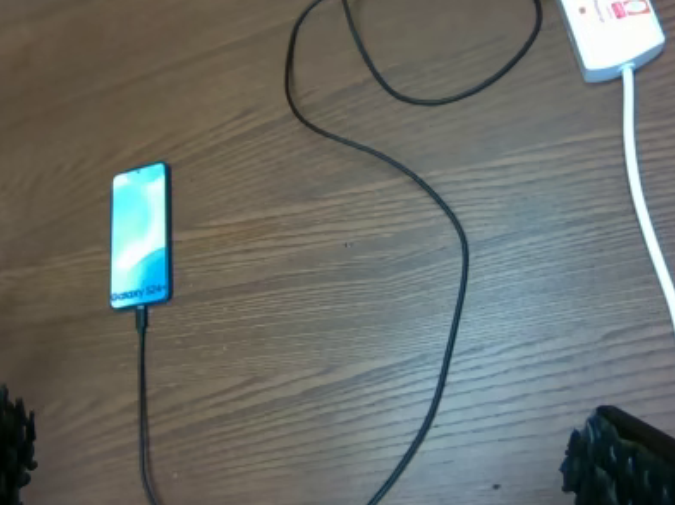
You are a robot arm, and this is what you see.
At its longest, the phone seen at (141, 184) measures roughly 0.157 metres.
